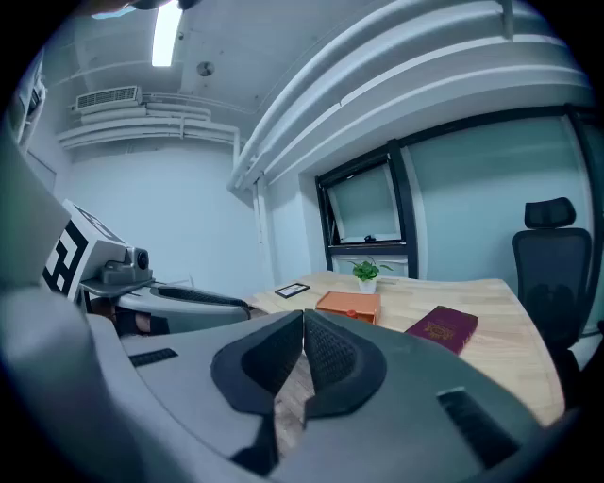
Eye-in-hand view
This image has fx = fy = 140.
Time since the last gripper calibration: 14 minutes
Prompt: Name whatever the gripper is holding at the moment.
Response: Nothing, it's not holding anything

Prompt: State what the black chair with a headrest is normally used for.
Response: Sitting on

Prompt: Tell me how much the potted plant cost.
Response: Can't tell from the photo

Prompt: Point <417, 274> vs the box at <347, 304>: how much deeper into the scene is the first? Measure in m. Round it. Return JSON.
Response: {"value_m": 0.4}

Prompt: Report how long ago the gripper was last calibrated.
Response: 14 minutes

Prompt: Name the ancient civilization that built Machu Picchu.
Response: Machu Picchu was built by the Inca.

